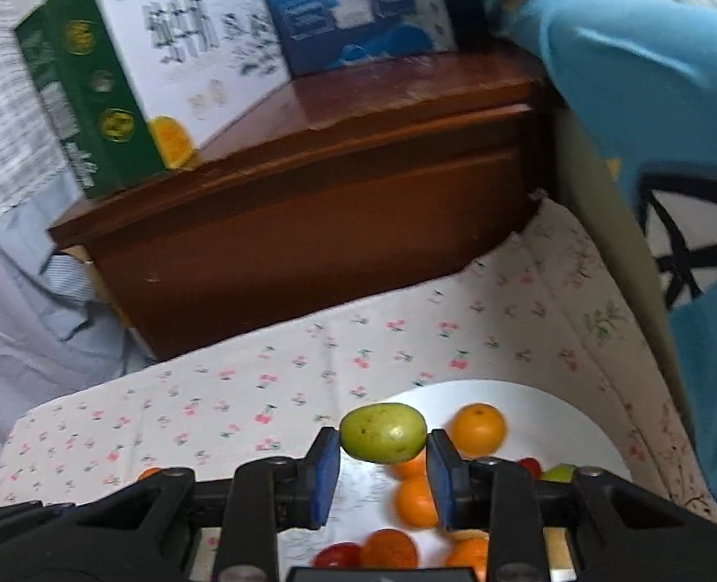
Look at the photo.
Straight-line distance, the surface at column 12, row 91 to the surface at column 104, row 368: 47.9 centimetres.
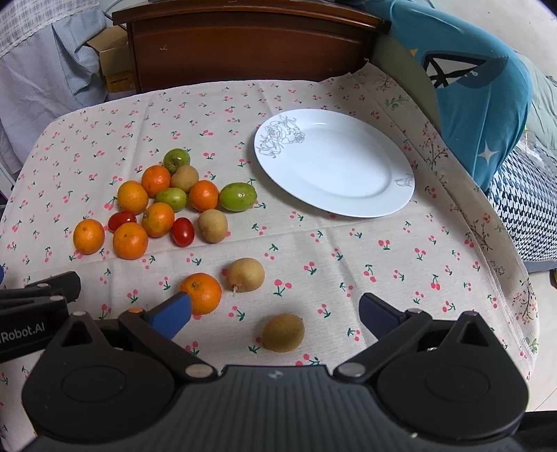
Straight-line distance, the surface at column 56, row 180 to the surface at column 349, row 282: 37.5 centimetres.
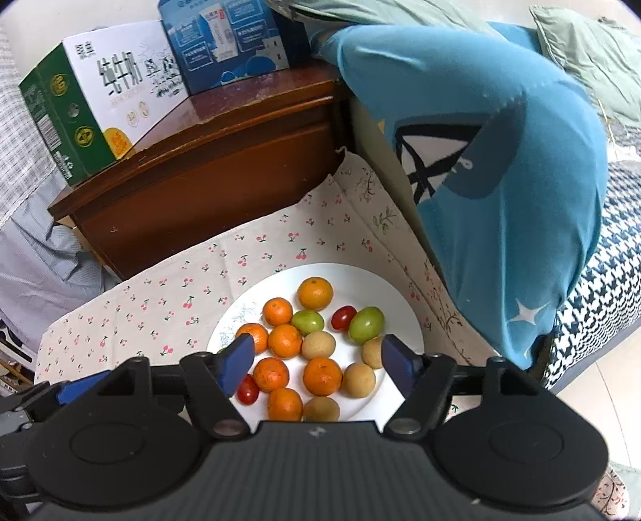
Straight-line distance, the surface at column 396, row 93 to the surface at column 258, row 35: 38.1 centimetres.
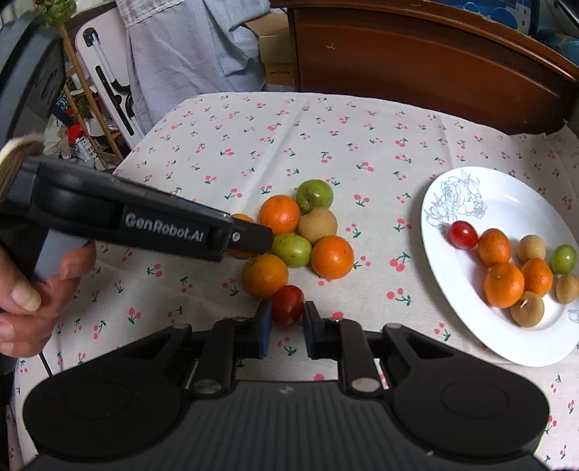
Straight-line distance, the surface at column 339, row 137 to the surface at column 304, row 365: 24.1 centimetres.
